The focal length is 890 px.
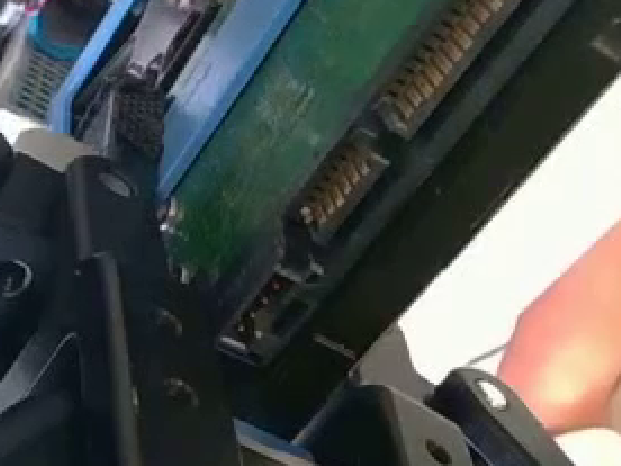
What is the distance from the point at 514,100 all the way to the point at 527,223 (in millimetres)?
474

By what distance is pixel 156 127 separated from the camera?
0.140 metres

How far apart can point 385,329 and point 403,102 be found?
28 mm

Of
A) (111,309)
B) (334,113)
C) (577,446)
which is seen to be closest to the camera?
(111,309)

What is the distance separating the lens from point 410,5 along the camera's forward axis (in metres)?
0.103

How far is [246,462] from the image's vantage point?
0.298ft

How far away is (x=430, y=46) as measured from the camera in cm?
9.9

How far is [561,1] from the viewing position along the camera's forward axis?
0.092 meters

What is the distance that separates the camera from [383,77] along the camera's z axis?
4.00 inches

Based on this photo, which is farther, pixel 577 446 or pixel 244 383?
pixel 577 446

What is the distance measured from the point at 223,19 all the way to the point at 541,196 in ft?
1.419

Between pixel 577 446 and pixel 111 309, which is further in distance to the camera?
pixel 577 446

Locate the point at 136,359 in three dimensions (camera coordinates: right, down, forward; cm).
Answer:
(-1.6, 1.2, 8.1)

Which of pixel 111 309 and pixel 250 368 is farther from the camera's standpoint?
pixel 250 368

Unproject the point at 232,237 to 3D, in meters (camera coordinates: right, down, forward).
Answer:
(-0.010, 0.001, 0.116)

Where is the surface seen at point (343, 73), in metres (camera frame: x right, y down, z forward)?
(0.004, -0.019, 0.109)

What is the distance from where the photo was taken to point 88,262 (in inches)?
3.63

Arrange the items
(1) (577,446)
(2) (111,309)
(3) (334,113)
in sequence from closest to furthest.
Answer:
(2) (111,309)
(3) (334,113)
(1) (577,446)

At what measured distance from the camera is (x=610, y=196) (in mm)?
556

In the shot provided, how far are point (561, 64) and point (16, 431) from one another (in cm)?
6.4

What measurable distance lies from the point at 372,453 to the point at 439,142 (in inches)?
1.35

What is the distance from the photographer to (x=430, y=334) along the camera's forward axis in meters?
0.599

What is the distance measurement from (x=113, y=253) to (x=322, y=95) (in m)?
0.034
